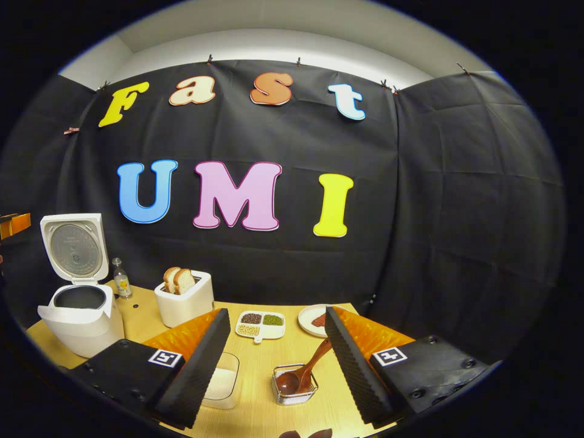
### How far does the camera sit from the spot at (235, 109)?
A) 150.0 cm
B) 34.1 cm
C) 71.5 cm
C)

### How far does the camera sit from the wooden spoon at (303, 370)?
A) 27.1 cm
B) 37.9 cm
A)

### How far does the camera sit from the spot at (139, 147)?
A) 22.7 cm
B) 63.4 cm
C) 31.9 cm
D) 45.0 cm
B)

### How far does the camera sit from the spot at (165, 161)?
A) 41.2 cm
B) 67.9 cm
B)

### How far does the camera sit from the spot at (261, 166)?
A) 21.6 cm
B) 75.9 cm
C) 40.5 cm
B)

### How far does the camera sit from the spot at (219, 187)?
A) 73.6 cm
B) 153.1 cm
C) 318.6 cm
A)

